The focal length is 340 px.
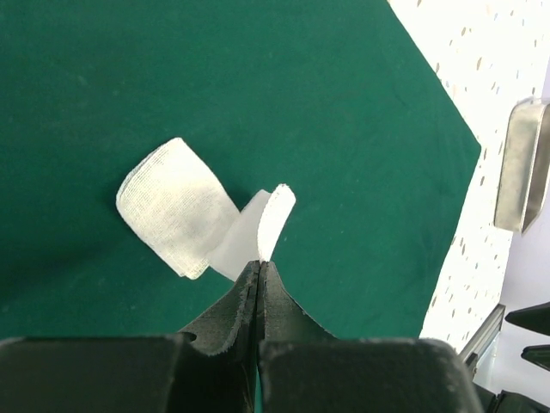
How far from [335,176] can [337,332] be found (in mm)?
152

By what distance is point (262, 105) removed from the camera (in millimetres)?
201

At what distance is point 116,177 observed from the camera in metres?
0.153

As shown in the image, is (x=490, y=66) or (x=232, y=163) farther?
(x=490, y=66)

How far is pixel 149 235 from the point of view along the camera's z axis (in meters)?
0.164

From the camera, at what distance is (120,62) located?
0.472 ft

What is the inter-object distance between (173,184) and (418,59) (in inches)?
10.50

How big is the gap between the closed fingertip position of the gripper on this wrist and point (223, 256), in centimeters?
1.9

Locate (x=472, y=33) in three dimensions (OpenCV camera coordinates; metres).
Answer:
(0.222, -0.204, 0.383)

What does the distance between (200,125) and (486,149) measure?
48.9 cm

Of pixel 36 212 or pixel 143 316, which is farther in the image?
pixel 143 316

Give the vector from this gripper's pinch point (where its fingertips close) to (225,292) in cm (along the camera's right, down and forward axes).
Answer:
(-2.7, 2.8, 6.4)

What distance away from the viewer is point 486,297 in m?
0.714

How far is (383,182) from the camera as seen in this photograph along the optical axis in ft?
1.031

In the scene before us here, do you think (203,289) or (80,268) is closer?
(80,268)

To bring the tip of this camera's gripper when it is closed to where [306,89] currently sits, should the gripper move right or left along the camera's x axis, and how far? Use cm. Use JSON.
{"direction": "right", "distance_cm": 2.5}

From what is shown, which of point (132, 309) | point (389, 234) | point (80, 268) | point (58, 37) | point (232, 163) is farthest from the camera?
point (389, 234)

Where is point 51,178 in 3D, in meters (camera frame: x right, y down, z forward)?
(-0.094, -0.013, 0.136)

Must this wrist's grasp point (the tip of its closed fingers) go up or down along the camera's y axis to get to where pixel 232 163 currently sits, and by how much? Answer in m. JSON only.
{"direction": "up", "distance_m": 0.051}

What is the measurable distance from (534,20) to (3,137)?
706 millimetres

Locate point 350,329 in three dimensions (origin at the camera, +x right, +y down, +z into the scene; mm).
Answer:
(69, 119, 331)

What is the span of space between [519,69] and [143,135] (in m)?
0.614

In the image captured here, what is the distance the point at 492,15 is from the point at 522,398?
0.633 meters

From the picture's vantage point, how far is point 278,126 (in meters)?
0.212

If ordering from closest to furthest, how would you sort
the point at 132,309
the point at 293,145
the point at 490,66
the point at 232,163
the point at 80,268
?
the point at 80,268 → the point at 132,309 → the point at 232,163 → the point at 293,145 → the point at 490,66

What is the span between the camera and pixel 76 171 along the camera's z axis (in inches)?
5.57

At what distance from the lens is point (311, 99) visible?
22.7 centimetres
